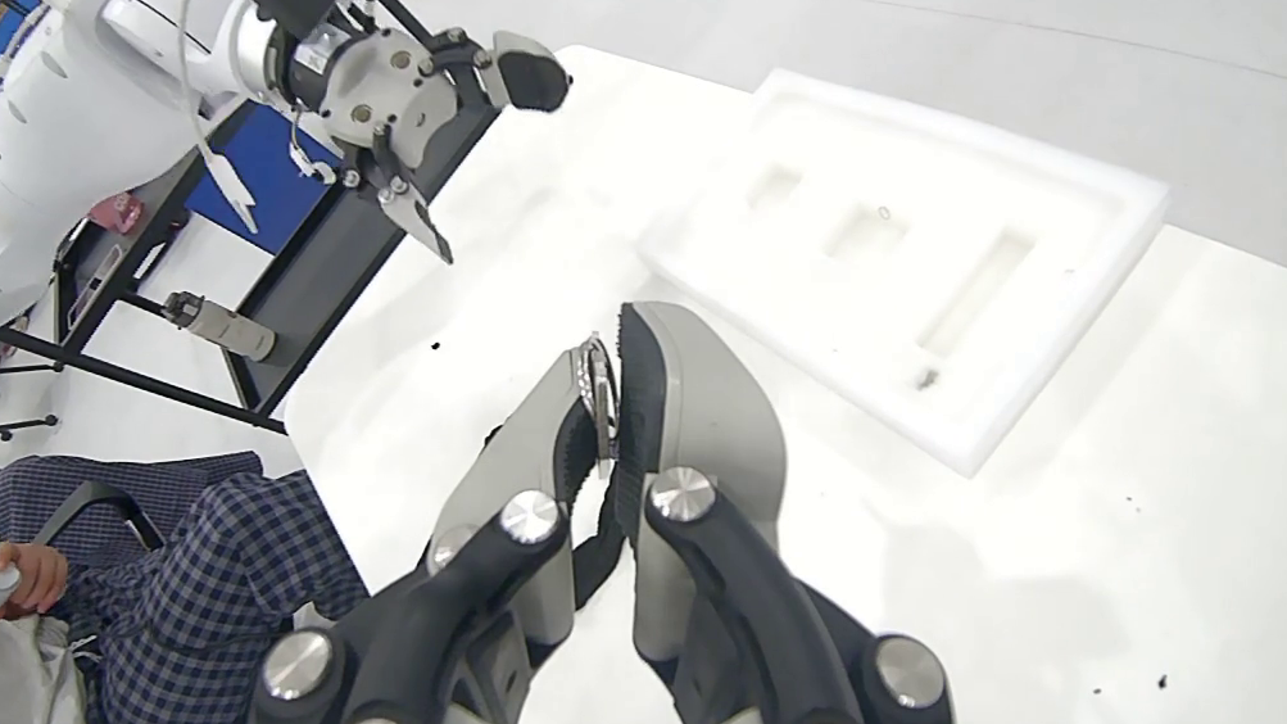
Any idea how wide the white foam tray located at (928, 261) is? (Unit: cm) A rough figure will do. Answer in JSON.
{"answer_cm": 21}

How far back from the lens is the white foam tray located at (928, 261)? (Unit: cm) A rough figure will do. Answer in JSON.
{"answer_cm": 41}

